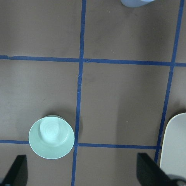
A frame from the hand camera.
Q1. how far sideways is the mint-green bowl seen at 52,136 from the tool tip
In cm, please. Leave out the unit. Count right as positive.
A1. -5.8

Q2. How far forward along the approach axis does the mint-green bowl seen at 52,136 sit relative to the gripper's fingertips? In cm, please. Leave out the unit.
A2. 34.7

